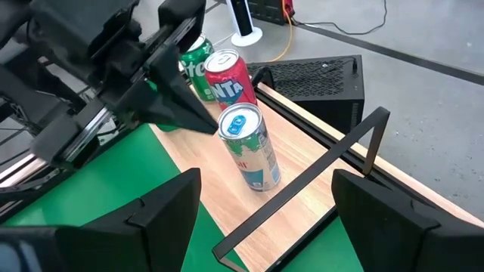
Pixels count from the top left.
How far is the silver can at (249, 147) from where the fingertips are? Roughly is fine.
The gap from the gripper tips to the silver can at (249, 147) is around 6 in.
How far is the fingertip position from the red can at (229, 75)? Roughly is fine.
The distance separating the red can at (229, 75) from the fingertips is 11 in.
